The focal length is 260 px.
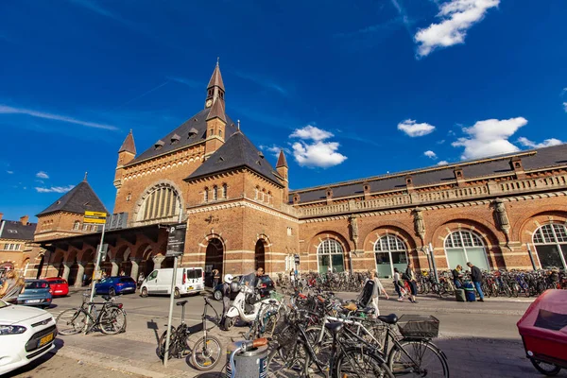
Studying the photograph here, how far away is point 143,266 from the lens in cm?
2475

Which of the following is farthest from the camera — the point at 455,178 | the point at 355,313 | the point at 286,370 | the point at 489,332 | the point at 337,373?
the point at 455,178

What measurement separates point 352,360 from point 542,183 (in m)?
20.8

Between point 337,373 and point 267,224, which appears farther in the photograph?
point 267,224

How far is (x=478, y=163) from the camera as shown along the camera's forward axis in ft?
76.5

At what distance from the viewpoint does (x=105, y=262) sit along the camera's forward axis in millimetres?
27062

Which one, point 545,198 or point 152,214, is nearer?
point 545,198

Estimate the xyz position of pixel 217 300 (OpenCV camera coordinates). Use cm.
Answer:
(-369, 630, 1437)

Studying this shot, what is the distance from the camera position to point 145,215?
90.0 ft

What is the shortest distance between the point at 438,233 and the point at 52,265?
42406 millimetres

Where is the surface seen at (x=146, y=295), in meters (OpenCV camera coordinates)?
(-9.37, 7.24, 17.41)

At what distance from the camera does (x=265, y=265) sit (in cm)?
1942

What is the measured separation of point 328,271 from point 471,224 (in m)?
10.7

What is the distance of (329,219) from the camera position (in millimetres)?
23141

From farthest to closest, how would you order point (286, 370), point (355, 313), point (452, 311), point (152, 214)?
point (152, 214), point (452, 311), point (355, 313), point (286, 370)

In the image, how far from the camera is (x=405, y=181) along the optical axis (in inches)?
918

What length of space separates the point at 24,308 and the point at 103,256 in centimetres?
369

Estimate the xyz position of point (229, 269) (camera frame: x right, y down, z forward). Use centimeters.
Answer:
(-363, 540, 1706)

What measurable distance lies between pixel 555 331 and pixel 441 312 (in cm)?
698

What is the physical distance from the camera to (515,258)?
16422mm

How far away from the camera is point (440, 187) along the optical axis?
21.2 meters

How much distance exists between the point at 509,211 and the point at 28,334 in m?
23.7

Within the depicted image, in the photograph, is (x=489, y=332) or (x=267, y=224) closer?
(x=489, y=332)
